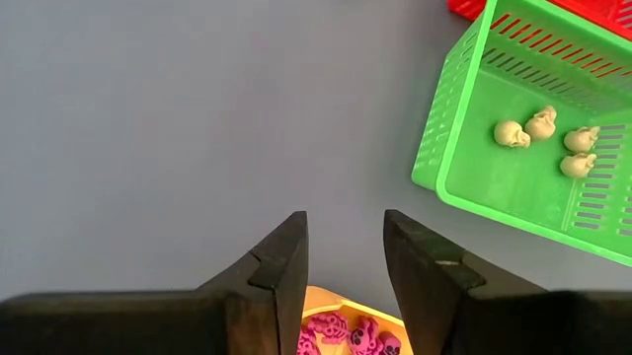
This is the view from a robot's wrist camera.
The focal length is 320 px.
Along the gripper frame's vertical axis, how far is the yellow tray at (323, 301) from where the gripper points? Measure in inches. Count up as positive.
-2
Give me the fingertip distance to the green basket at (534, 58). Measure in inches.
7
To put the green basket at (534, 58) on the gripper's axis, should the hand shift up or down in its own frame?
up
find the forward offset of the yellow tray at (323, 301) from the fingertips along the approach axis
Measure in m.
0.03
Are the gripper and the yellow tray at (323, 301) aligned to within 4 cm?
nope
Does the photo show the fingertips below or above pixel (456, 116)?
below
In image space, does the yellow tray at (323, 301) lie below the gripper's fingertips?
yep
